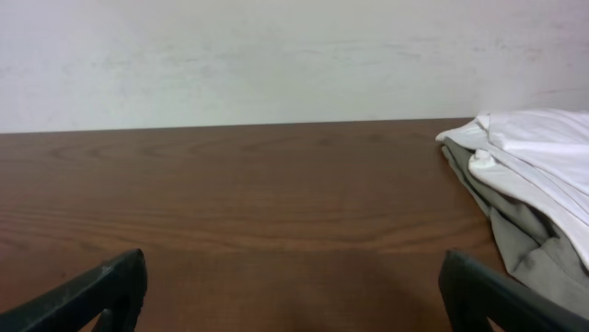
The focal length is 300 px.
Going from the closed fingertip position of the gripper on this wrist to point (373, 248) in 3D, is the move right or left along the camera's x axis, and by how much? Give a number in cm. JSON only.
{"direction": "right", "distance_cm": 8.6}

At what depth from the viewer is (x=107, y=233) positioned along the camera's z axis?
14.34 inches

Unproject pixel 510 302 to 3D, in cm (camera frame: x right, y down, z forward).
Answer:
(5.0, 3.1, 6.7)

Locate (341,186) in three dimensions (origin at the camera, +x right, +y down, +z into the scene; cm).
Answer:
(6.9, 3.0, 41.3)

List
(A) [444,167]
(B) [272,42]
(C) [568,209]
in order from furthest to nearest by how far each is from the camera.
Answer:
(B) [272,42]
(A) [444,167]
(C) [568,209]

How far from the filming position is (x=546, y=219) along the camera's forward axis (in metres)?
0.269

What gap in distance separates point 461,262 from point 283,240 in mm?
260

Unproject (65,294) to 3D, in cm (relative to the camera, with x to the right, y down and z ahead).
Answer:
(-4.9, 2.8, 6.4)

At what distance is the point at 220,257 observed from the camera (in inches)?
12.55

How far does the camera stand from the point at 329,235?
33.5 centimetres

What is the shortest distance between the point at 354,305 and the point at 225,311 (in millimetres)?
114

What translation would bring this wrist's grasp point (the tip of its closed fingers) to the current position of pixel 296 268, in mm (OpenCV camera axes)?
(5, 69, 205)

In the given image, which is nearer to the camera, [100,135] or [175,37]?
[175,37]

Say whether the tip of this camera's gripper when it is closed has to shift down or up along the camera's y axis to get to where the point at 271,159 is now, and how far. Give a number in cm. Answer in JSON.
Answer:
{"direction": "up", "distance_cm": 4.4}

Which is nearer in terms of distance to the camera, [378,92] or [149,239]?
[149,239]

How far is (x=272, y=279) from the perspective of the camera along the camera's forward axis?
0.291m

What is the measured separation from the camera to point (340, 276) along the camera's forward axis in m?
0.288

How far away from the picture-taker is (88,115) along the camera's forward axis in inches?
25.03

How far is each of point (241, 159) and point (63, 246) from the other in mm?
262

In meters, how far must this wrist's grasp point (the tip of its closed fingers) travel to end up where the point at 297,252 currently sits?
0.231

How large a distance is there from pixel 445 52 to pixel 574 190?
0.983 ft

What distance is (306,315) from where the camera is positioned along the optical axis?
256 millimetres

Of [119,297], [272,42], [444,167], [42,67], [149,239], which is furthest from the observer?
[42,67]

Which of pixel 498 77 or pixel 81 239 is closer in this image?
pixel 81 239

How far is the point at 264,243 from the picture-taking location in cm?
33.3

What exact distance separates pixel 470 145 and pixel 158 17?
55.1 centimetres

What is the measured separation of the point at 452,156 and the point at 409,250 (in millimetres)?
194
